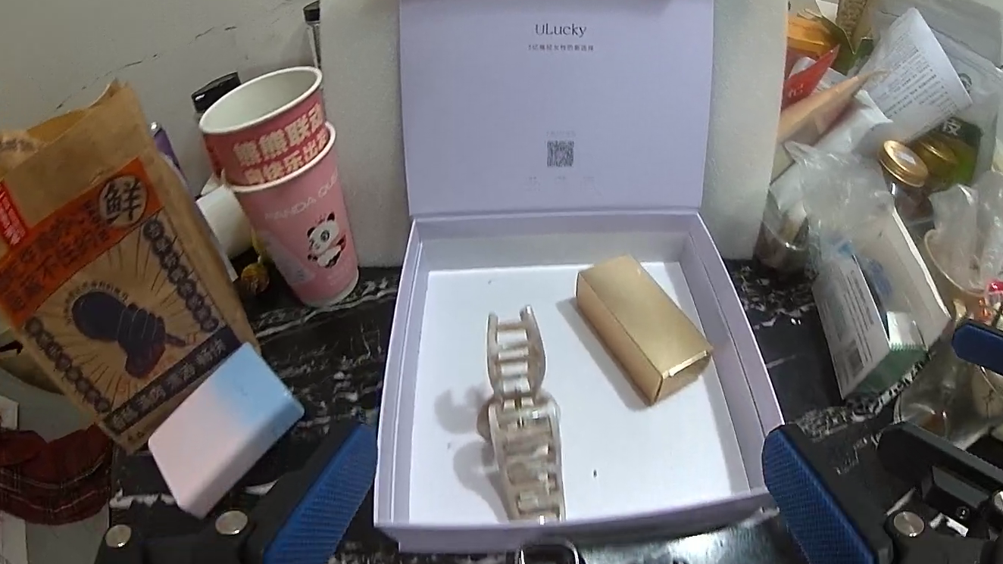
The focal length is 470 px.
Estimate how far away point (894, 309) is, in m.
0.280
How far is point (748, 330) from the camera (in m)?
0.285
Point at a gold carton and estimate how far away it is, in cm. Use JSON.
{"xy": [657, 345], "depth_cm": 29.3}
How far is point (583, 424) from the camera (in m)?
0.295
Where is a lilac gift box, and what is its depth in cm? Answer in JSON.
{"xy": [556, 10], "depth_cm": 28.0}
